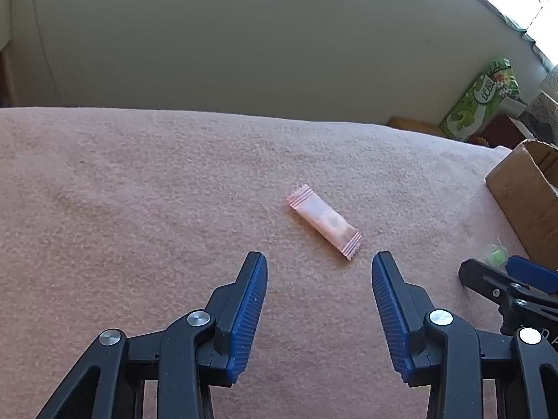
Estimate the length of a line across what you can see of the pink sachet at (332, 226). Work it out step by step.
Physical size: about 4.8 cm
Edges: (294, 191), (357, 249)
Size in the image = sqrt((357 - 294)^2 + (249 - 191)^2) = 86 px
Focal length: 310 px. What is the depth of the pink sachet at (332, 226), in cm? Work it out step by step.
Distance = focal length * physical size / size in the image = 310 * 4.8 / 86 = 17.3 cm
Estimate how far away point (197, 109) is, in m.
0.604
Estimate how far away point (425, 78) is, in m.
0.770
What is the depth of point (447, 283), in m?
0.182
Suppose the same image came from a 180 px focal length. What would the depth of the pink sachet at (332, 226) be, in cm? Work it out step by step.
Distance = focal length * physical size / size in the image = 180 * 4.8 / 86 = 10.0 cm
